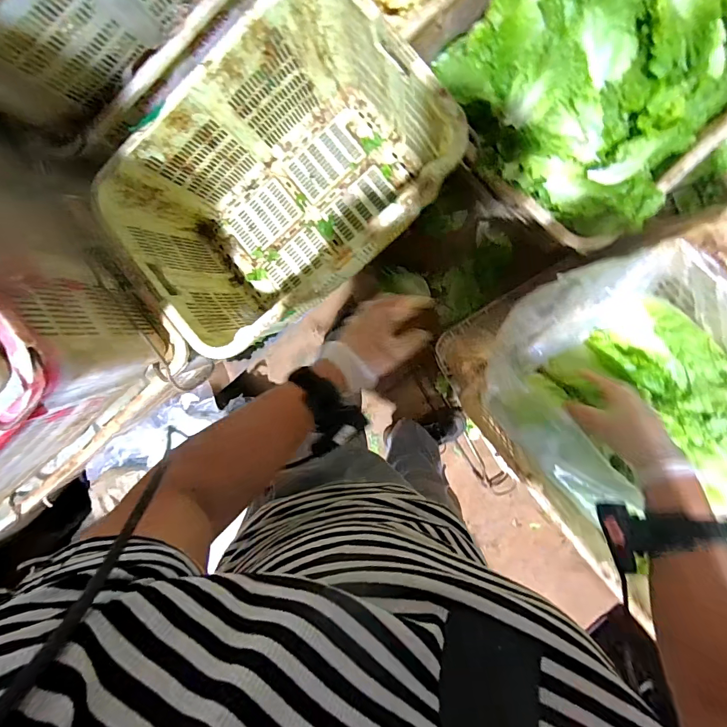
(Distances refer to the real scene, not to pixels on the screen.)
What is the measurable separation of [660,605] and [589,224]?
2.192 feet

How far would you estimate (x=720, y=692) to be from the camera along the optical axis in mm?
344

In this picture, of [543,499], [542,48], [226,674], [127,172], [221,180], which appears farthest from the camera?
[221,180]

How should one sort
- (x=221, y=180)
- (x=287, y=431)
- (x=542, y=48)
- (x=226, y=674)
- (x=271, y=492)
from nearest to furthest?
(x=226, y=674), (x=287, y=431), (x=271, y=492), (x=542, y=48), (x=221, y=180)

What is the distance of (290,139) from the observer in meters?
1.063

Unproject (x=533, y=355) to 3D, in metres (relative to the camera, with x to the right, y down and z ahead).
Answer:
(0.208, -0.012, 0.508)

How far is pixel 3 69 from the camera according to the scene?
0.640m

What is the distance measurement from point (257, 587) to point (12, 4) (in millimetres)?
876

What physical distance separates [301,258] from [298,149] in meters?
0.295

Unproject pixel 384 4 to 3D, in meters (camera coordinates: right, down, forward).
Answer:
(0.045, -0.821, 0.877)

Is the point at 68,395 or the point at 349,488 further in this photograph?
the point at 68,395

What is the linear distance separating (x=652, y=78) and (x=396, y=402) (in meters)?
0.925

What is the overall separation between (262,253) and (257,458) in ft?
2.760

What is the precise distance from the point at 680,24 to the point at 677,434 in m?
0.635

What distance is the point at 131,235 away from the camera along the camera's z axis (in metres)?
0.851

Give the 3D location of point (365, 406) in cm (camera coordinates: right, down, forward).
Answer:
(0.2, 12.9, 126.9)

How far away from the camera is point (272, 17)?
28.82 inches

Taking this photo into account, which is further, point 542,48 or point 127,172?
point 127,172

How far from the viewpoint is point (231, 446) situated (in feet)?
1.286

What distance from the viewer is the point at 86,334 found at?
0.637 meters

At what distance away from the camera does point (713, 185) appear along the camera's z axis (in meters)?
1.034

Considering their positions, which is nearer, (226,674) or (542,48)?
(226,674)

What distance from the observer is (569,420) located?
1.683ft
